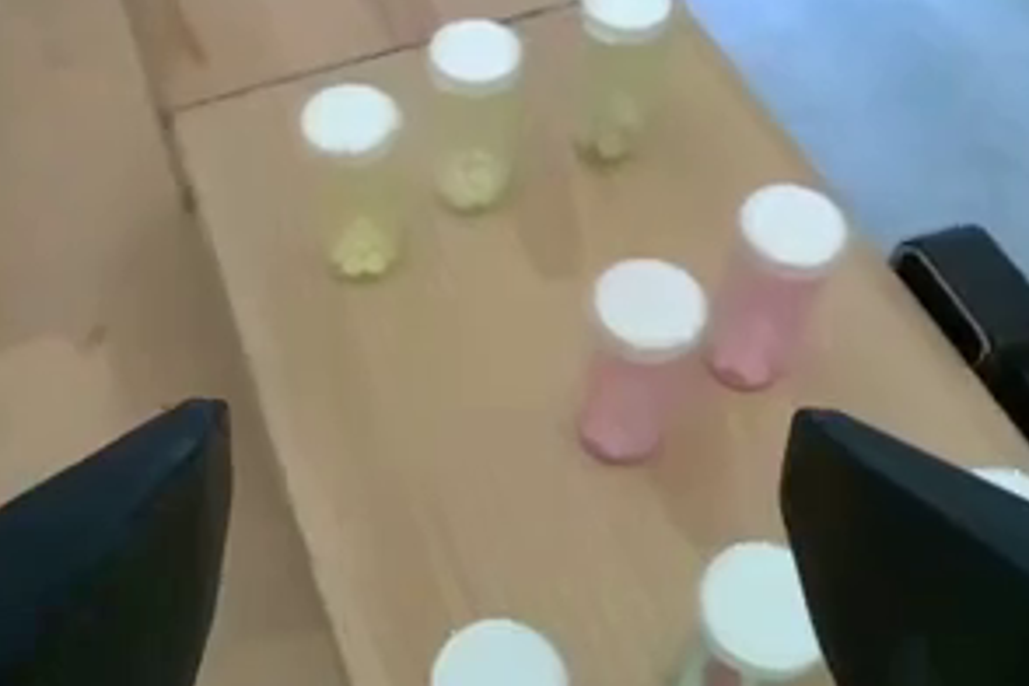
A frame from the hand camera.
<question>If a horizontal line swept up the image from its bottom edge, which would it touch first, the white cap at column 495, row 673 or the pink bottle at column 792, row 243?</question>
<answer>the white cap</answer>
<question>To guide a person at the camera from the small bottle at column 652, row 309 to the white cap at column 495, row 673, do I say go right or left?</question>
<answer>left</answer>
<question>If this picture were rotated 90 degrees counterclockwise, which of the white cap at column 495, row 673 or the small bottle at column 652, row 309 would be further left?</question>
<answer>the small bottle</answer>
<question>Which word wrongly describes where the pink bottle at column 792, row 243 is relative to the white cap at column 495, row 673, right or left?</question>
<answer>left</answer>
